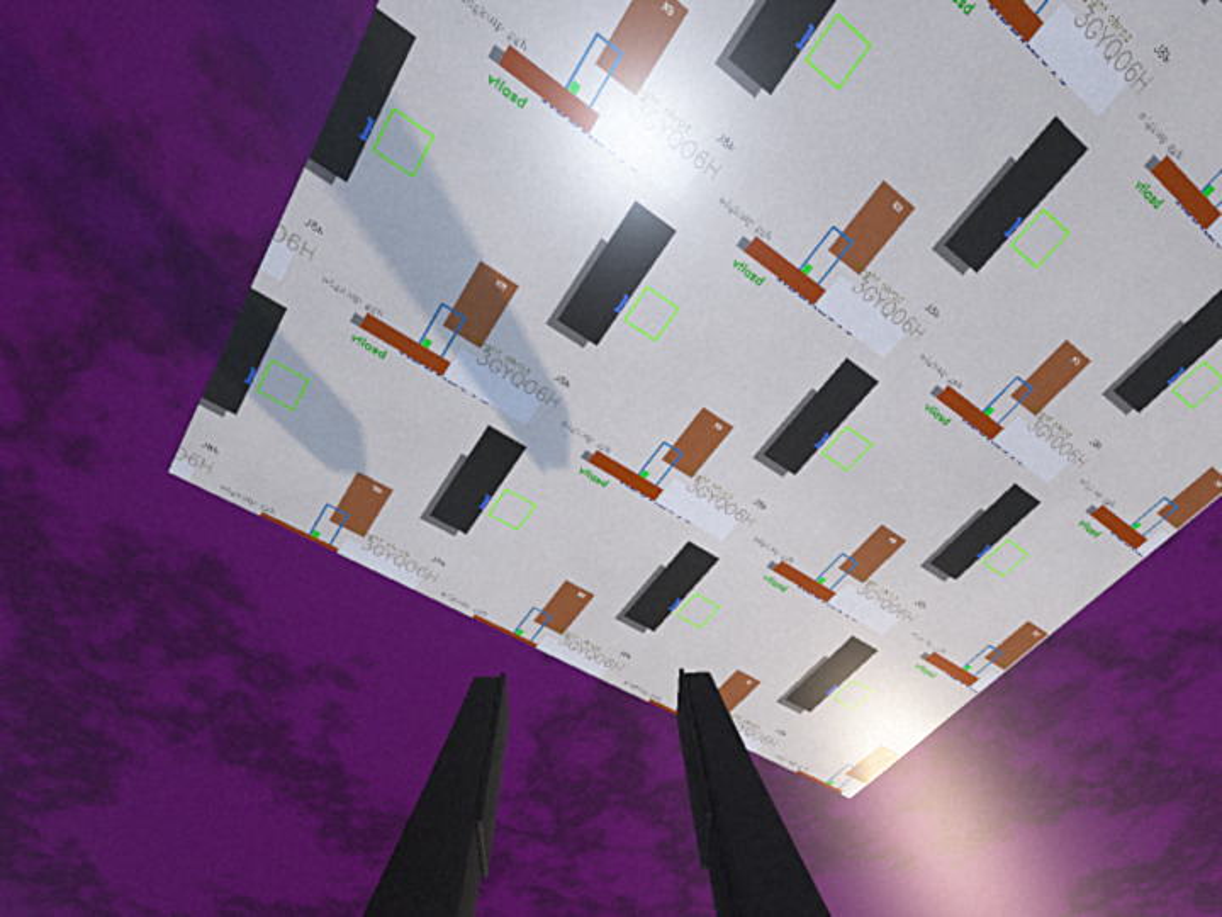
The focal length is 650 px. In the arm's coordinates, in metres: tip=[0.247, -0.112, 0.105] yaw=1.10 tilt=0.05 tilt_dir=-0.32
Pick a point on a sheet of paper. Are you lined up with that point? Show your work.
Sheet of paper: pixel (749, 338)
Where the gripper would land: (591, 612)
Offset right in the image ~ 0.033 m
Offset up in the image ~ 0.072 m
Image right, in the arm's axes = (cos(yaw), sin(yaw)) = (cos(1.10), sin(1.10)) = (0.454, 0.891)
Image up, in the arm's axes = (-sin(yaw), cos(yaw)) = (-0.891, 0.454)
Move = offset right * image right + offset up * image up = 0.033 * (0.454, 0.891) + 0.072 * (-0.891, 0.454) = (-0.049, 0.062) m
New position = tip + move = (0.247, -0.112) + (-0.049, 0.062) = (0.198, -0.050) m
Length of the move = sqrt((-0.049)**2 + 0.062**2) = 0.079 m
Lined up (within 0.02 m)? 0.079 >= 0.02, so no
